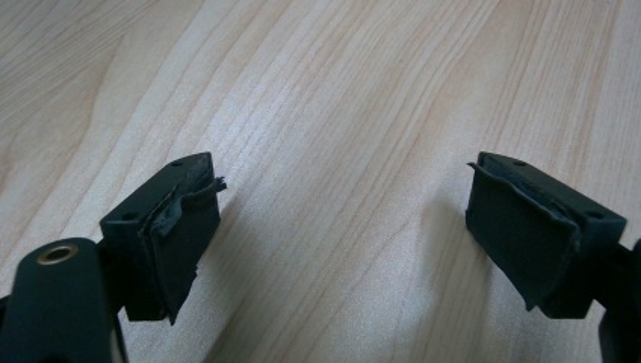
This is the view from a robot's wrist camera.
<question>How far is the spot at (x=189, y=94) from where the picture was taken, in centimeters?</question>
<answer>Somewhere near 12.1 cm.</answer>
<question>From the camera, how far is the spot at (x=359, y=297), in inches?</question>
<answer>3.6 in or so.</answer>
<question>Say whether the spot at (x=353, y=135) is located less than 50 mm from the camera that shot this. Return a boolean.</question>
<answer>False</answer>
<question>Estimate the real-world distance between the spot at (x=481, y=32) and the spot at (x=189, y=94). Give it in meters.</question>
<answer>About 0.120 m apart.</answer>
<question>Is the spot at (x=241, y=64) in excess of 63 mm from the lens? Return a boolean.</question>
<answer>True</answer>
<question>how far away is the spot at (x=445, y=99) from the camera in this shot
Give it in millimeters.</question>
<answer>Depth: 121 mm.</answer>
